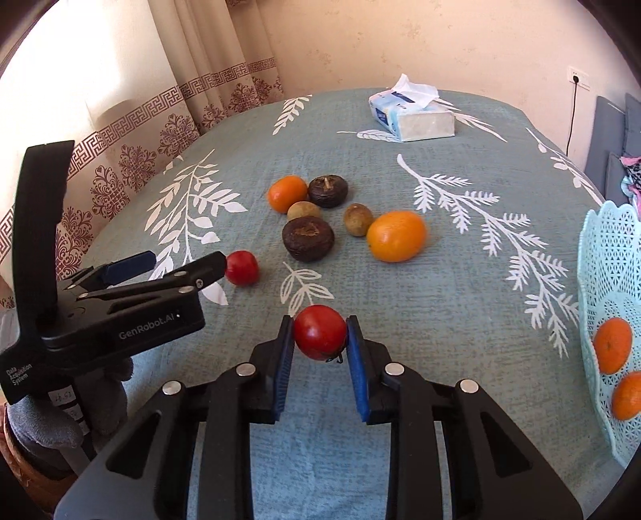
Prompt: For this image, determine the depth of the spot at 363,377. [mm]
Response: Around 75 millimetres.

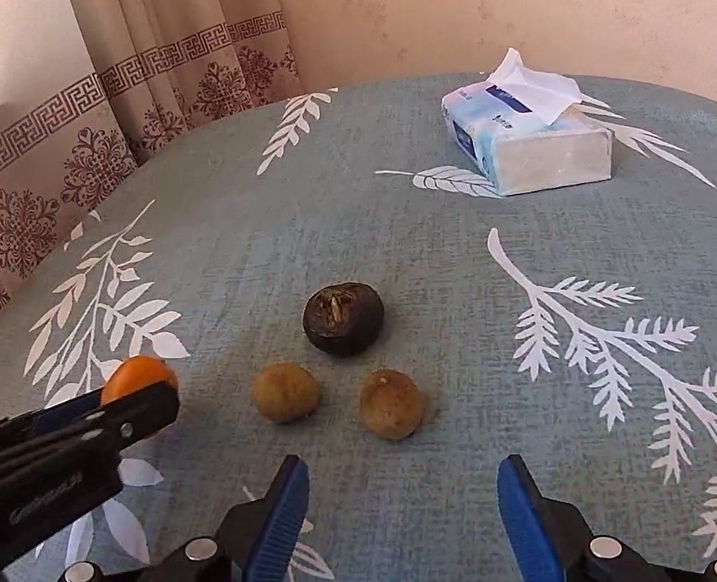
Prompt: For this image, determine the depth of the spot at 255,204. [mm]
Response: Around 354 millimetres.

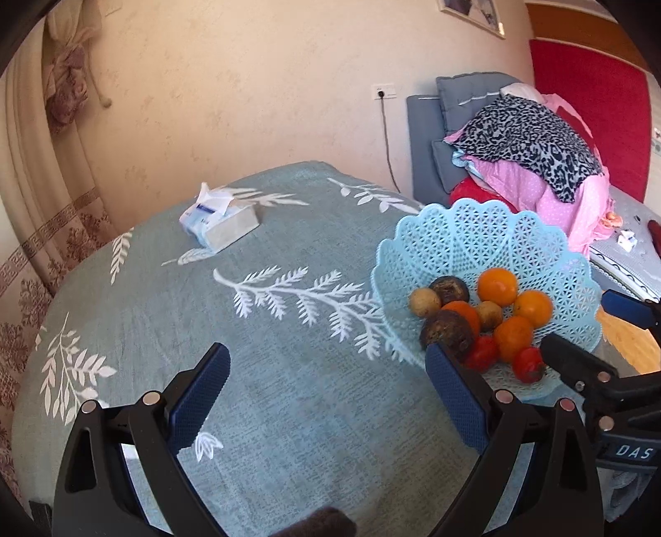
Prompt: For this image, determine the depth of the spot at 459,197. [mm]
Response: Around 1272 millimetres.

